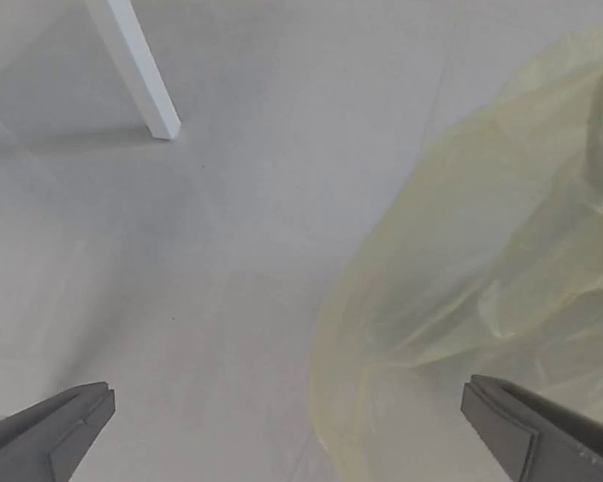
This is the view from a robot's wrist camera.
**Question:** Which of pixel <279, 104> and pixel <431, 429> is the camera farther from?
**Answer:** Pixel <279, 104>

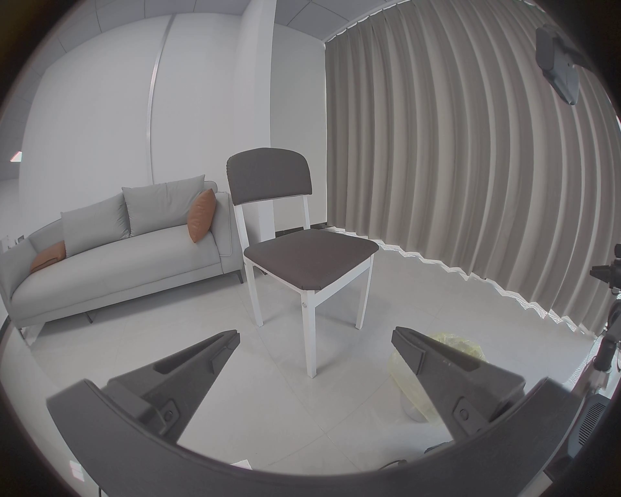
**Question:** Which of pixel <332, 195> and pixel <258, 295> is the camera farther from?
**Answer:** Pixel <332, 195>

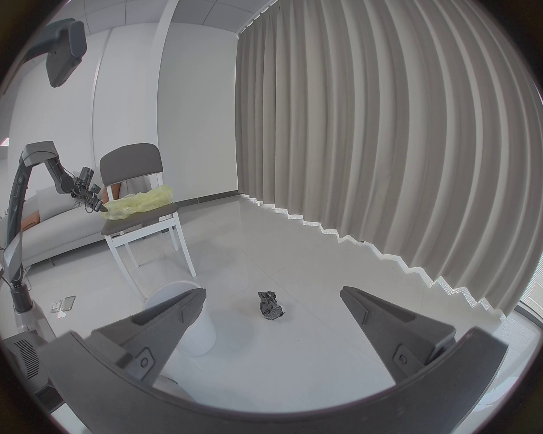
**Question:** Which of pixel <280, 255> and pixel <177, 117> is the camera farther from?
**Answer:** Pixel <177, 117>

